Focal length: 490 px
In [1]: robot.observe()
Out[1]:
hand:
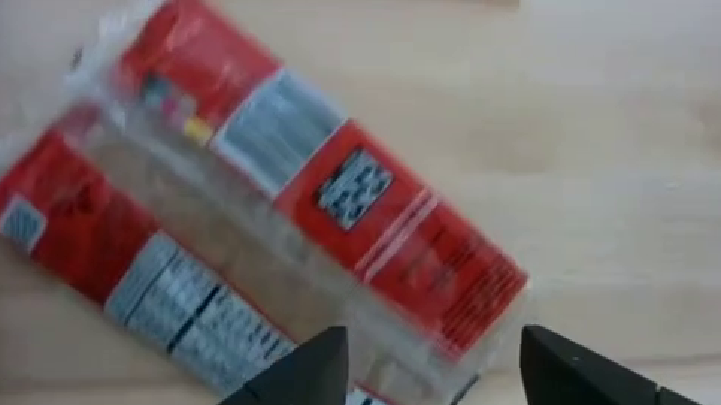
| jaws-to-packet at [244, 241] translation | Left: 59 mm, up: 7 mm, forward: 52 mm. |
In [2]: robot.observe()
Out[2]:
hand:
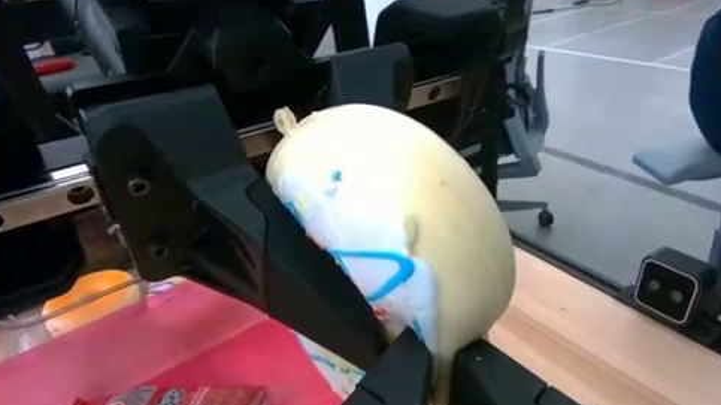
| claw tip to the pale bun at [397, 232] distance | 33 mm. |
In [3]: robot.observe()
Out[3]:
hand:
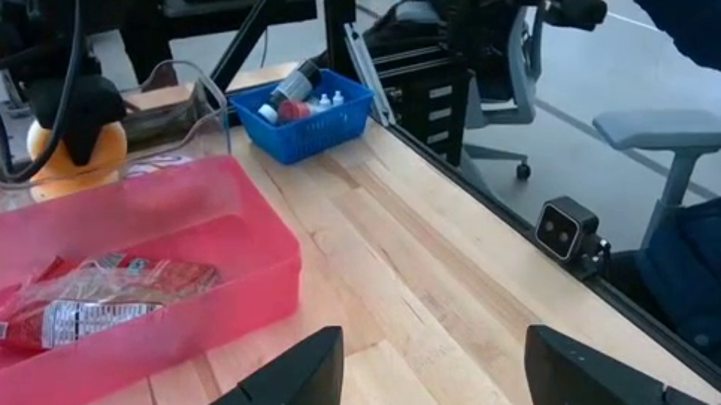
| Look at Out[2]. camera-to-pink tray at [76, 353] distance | 358 mm. |
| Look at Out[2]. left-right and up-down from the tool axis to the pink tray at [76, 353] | Left: 248 mm, down: 133 mm. |
